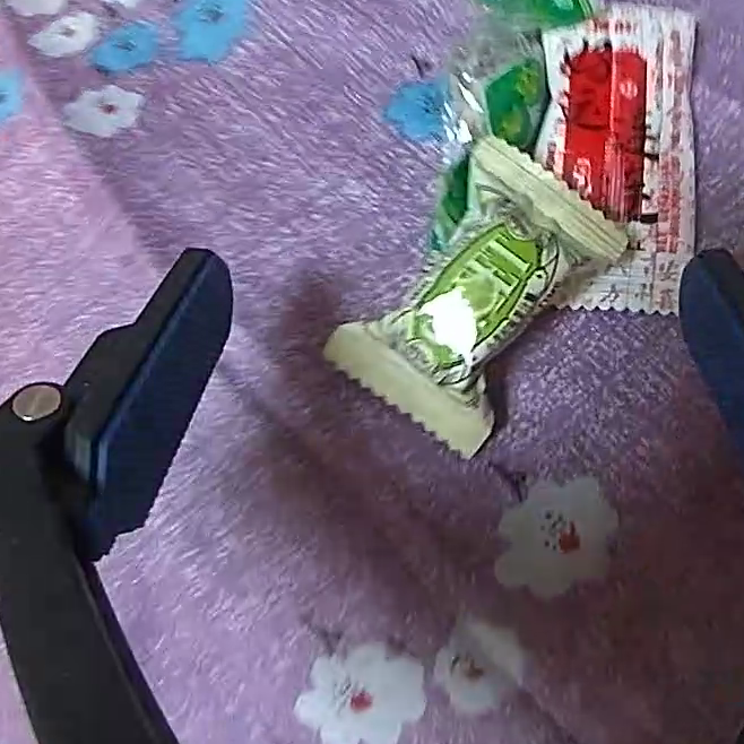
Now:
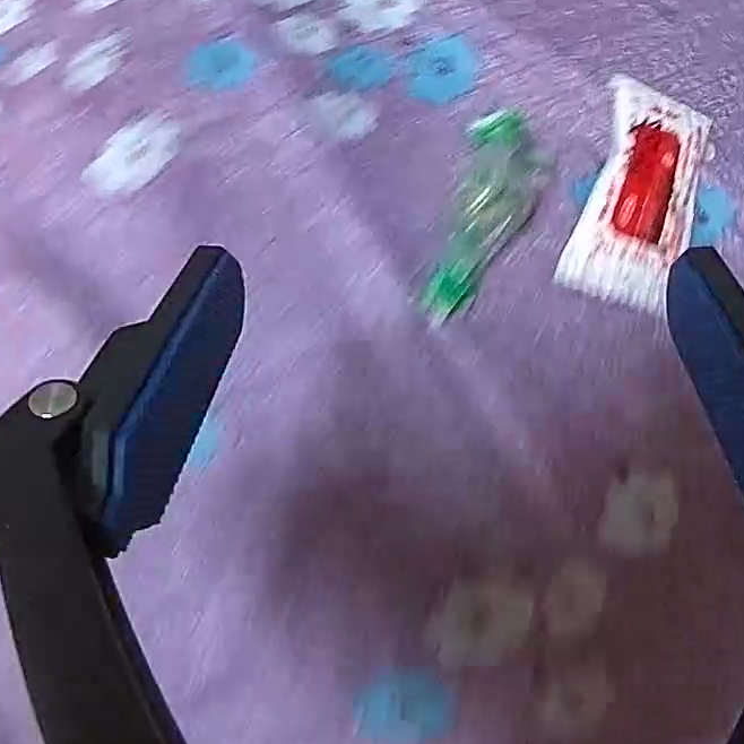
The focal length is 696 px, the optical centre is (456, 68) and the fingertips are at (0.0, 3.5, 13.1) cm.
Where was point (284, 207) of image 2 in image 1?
[69, 231]
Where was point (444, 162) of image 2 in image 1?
[217, 128]
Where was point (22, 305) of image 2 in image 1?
out of view
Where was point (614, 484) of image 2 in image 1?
[513, 503]
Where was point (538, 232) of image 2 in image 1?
[341, 181]
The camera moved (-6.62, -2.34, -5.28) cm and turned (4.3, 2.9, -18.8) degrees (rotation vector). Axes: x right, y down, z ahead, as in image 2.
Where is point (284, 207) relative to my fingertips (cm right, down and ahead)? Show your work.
Same point in image 1: (69, 231)
Lens distortion: too large to triangulate
Depth: about 19.4 cm
Right of the camera: about -5.0 cm
Down from the camera: about 4.0 cm
Offset = (right, down, depth) - fingertips = (-5.0, 4.0, 19.4) - (0.0, 3.5, 13.1) = (-5.0, 0.5, 6.3) cm
Between the fingers? no
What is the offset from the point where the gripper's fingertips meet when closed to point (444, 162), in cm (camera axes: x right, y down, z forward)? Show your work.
Same point in image 1: (217, 128)
Lens distortion: small
Without the rotation = (217, 128) rotated by (-4.3, -2.9, 18.8) degrees = (161, 93)
Shift in x = 161 - 444 = -283 px
Pixels from centre = 161 - 456 = -295 px
Depth = (focal length * move right - pixels from centre * move ahead) / shift = (696 * (-6.62) - (-295) * (-5.28)) / (-283) = (-4607.52 - 1557.6) / (-283) = -6165.12 / (-283) = 21.8 cm
Right of the camera = (x - centre x) * depth / focal length = (444 - 456) * 21.8 / 696 = -0.4 cm
Down from the camera = (y - centre y) * depth / focal length = (162 - 68) * 21.8 / 696 = 2.9 cm
Offset = (right, down, depth) - fingertips = (-0.4, 2.9, 21.8) - (0.0, 3.5, 13.1) = (-0.4, -0.6, 8.7) cm
Between the fingers? no
